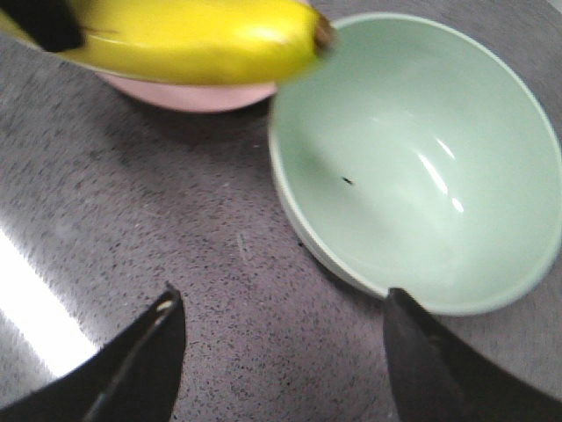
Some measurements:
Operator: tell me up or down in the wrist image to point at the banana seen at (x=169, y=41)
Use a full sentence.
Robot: In the camera picture, the vertical way to aim at the banana seen at (x=169, y=41) is up.
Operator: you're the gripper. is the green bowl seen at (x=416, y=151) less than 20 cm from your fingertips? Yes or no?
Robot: No
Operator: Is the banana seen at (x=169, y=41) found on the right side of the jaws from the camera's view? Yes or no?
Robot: No
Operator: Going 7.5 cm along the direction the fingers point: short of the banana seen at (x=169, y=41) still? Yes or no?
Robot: Yes
